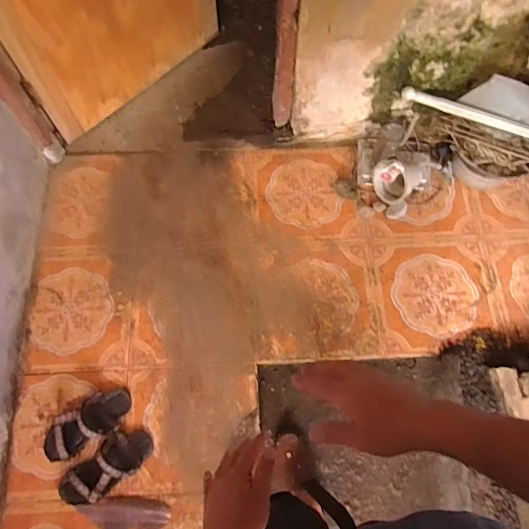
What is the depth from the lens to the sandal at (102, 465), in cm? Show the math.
Edges: (64, 501), (149, 432)
Actual size parallel to the image plane ≈ 30.7 cm
Size in the image = √((149 - 64)² + (501 - 432)²) = 109 px
Focal length ≈ 440 px
Distance = focal length × actual size / size in the image = 440 × 30.7 / 109 = 123.9 cm
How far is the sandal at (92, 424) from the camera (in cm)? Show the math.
Edges: (44, 451), (129, 393)
Actual size parallel to the image plane ≈ 30.1 cm
Size in the image = √((129 - 44)² + (451 - 393)²) = 103 px
Distance = focal length × actual size / size in the image = 440 × 30.1 / 103 = 128.6 cm
